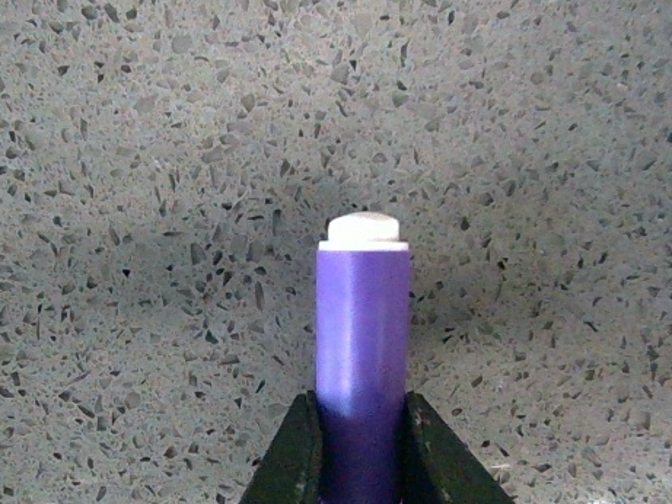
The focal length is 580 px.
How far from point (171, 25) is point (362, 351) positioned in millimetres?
70

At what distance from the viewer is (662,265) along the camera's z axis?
0.386 ft

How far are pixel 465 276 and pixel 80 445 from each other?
8.1 centimetres

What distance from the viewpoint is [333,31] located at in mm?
112

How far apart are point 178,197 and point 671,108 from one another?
0.096 meters

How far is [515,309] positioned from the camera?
114mm

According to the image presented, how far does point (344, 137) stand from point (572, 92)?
0.147 feet

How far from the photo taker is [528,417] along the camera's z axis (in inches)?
4.49

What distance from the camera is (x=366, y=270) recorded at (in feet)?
0.294

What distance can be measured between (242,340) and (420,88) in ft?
0.191

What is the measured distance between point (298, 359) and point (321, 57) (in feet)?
0.186

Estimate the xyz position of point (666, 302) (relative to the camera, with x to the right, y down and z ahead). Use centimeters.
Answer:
(6.5, 1.0, 11.8)

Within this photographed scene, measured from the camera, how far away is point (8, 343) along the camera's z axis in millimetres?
106

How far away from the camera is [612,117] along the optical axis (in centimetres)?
11.7

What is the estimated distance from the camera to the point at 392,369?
90 mm

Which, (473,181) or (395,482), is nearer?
(395,482)

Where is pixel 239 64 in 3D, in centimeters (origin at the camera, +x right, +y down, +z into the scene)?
(-1.8, -3.5, 11.0)

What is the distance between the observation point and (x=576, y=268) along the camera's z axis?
11.6 cm

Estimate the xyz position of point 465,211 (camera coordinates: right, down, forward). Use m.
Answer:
(0.025, -0.007, 0.114)

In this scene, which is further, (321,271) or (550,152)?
(550,152)

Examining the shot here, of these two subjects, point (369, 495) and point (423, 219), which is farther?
point (423, 219)
